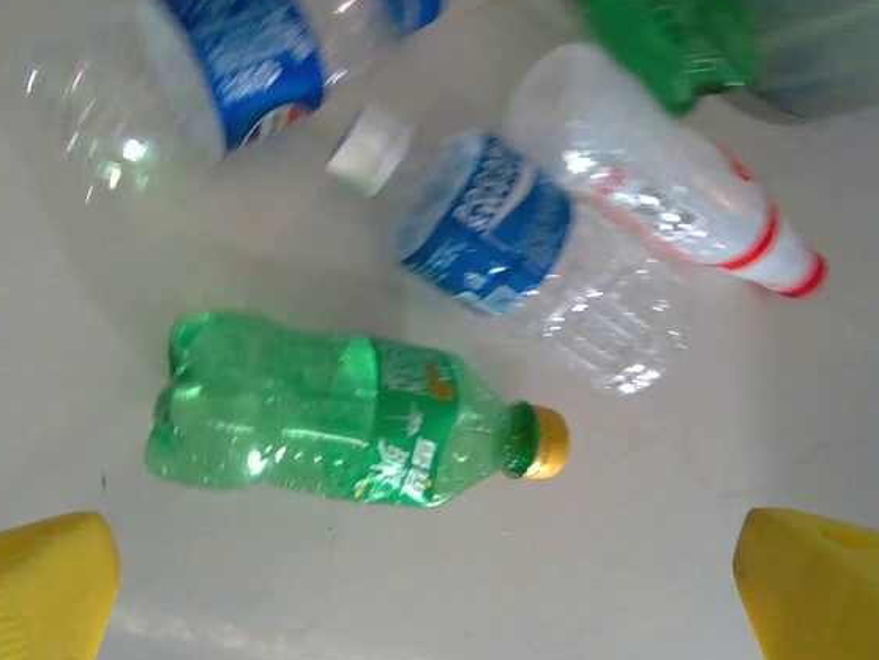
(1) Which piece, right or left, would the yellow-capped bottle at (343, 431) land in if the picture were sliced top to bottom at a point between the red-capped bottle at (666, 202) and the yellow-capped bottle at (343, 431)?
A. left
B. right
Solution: A. left
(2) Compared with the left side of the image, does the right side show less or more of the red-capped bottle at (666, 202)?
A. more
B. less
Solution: A. more
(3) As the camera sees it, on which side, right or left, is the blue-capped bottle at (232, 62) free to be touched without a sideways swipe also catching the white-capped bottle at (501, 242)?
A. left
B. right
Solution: A. left
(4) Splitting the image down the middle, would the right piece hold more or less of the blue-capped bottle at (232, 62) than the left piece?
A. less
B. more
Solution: A. less
